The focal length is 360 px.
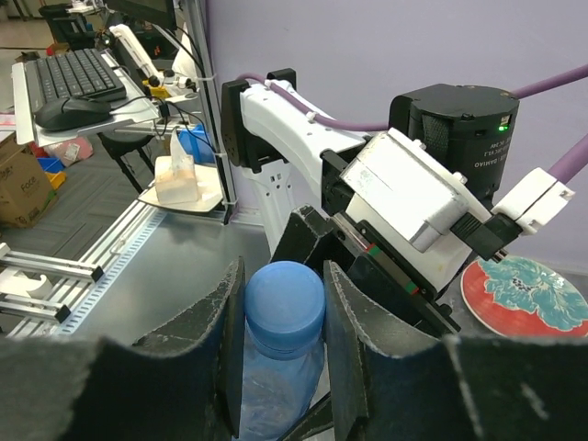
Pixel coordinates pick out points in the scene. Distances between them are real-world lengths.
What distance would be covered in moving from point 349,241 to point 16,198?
8.108ft

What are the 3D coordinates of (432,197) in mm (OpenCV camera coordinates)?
(47, -8, 120)

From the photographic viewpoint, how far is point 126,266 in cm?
81.6

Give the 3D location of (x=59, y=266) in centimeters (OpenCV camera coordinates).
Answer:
(-52.0, 10.2, 79.5)

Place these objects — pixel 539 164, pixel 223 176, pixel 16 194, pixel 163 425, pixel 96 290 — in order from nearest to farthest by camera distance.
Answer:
pixel 163 425 → pixel 539 164 → pixel 96 290 → pixel 223 176 → pixel 16 194

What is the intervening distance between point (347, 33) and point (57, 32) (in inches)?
164.29

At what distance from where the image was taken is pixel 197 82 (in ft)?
2.340

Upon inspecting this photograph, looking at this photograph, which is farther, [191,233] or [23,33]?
[23,33]

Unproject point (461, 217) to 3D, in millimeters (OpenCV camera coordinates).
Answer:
(58, -1, 123)

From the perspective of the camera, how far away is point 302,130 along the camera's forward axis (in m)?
0.346

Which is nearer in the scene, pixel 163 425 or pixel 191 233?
pixel 163 425

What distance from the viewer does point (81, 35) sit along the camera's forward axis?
11.560 feet

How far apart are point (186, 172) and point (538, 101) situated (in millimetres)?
766

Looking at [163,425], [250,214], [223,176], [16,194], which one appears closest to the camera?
[163,425]

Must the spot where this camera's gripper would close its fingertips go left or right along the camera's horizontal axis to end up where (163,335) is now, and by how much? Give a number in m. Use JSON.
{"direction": "left", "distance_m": 0.025}

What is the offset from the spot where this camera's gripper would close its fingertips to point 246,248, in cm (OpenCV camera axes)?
(-10.5, 4.3, 69.5)

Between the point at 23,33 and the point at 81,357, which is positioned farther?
the point at 23,33

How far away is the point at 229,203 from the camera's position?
0.914 metres

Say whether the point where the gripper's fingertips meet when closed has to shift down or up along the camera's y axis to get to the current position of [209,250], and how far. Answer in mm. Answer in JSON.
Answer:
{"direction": "down", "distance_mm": 48}

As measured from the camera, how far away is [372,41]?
62.3cm

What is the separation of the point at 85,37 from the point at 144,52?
119.87 inches

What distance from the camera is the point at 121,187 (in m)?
2.441

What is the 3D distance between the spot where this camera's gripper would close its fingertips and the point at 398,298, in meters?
0.054

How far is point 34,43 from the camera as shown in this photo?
3.902 m

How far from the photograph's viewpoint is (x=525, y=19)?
1.804 ft

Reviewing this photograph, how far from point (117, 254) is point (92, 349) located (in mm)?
906

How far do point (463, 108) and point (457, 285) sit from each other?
62.0 cm
